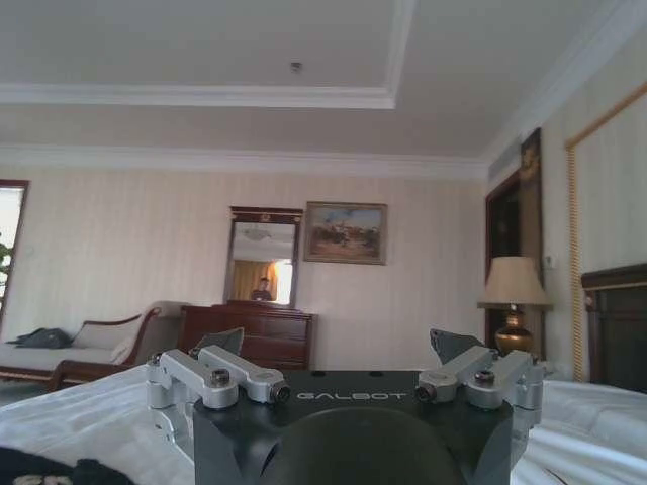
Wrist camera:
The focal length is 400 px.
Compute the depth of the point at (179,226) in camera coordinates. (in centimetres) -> Maybe 406.3 cm.
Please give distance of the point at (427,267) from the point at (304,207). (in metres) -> That's roughly 1.328 m.
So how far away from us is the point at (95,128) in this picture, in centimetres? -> 373.8 cm.
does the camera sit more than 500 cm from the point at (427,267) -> No.
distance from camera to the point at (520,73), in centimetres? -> The depth is 252.6 cm.
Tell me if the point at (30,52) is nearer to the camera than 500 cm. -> Yes.
